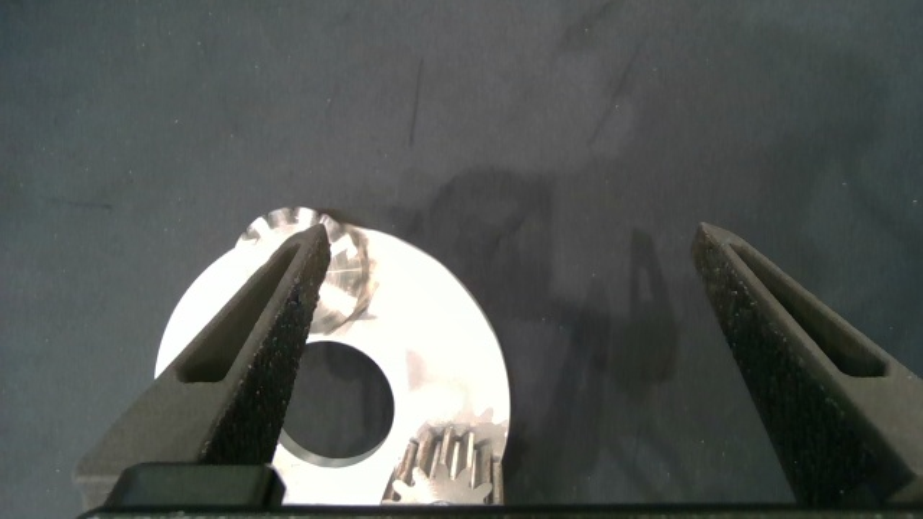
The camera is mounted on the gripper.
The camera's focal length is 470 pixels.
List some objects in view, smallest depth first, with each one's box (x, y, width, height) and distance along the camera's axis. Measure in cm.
- silver metal gear: [382, 425, 121, 80]; 16.2 cm
- silver metal gear: [235, 208, 139, 126]; 17.1 cm
- silver metal ring: [154, 208, 357, 297]; 17.2 cm

